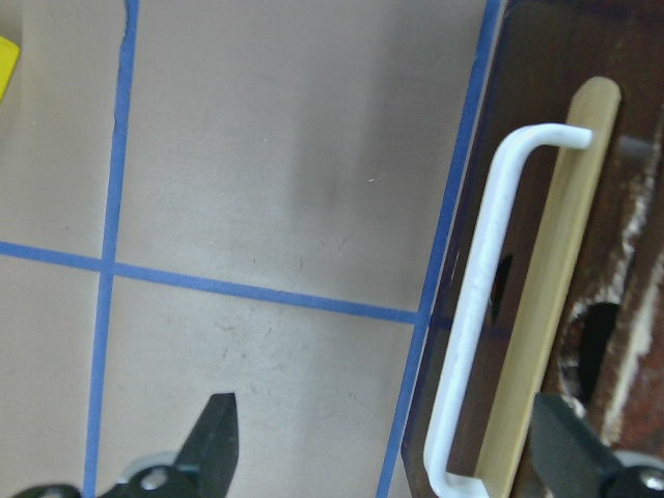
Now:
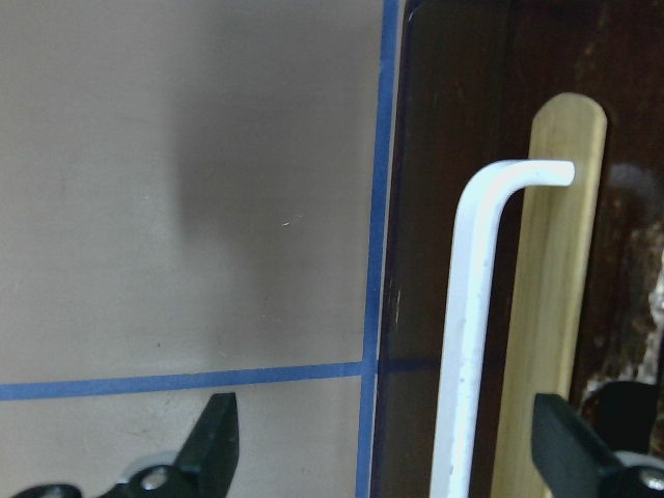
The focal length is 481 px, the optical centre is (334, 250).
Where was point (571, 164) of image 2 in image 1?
[589, 131]
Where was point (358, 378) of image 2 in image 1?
[411, 326]
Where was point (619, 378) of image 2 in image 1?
[596, 299]
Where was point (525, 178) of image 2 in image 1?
[549, 138]
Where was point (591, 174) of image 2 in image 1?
[602, 140]
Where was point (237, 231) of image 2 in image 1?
[330, 180]
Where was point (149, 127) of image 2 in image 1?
[277, 84]
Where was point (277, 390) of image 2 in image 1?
[340, 320]
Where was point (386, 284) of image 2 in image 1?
[449, 248]
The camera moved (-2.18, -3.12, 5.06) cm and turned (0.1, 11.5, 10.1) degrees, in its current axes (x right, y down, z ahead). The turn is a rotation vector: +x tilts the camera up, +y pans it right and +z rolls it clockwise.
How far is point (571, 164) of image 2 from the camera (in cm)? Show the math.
Match in image 1: (589, 131)
Lens distortion: small
Corrected for the turn = (589, 131) rotated by (-0.1, -11.5, -10.1) degrees = (454, 109)
Parallax in x = 454 - 571 = -117 px
Pixels from centre = 454 - 334 = 120 px
Depth = (focal length * move right - pixels from centre * move ahead) / parallax = (481 * (-2.18) - 120 * 5.06) / (-117) = (-1048.58 - 607.2) / (-117) = -1655.78 / (-117) = 14.2 cm
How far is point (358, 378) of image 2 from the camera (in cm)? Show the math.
Match in image 1: (411, 326)
Lens distortion: small
Corrected for the turn = (411, 326) rotated by (-0.1, -11.5, -10.1) degrees = (326, 320)
Parallax in y = 320 - 378 = -58 px
Pixels from centre = 320 - 250 = 70 px
Depth = (focal length * move down - pixels from centre * move ahead) / parallax = (481 * (-3.12) - 70 * 5.06) / (-58) = (-1500.72 - 354.2) / (-58) = -1854.92 / (-58) = 32.0 cm
